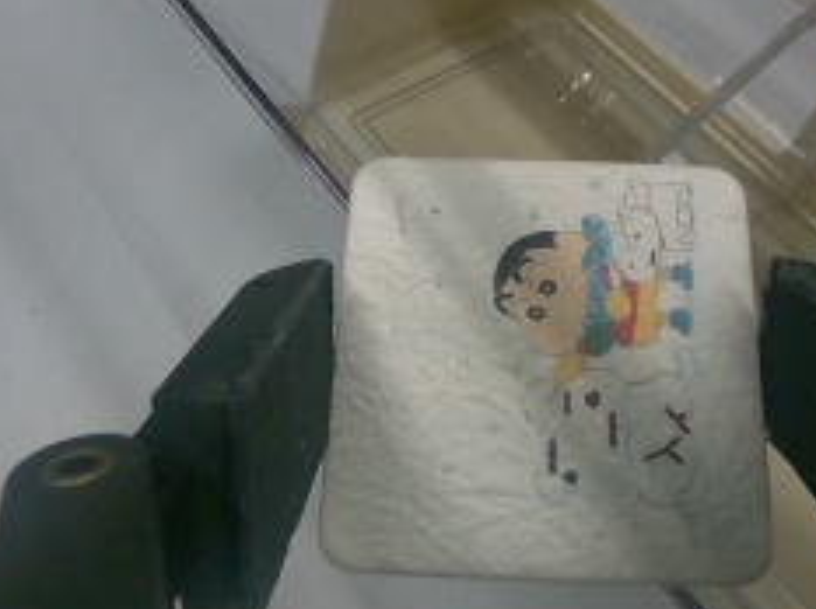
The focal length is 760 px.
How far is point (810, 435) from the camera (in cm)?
8.1
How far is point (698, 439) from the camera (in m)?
0.085
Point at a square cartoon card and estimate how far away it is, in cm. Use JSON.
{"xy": [548, 439], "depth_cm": 8.5}
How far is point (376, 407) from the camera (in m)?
0.087
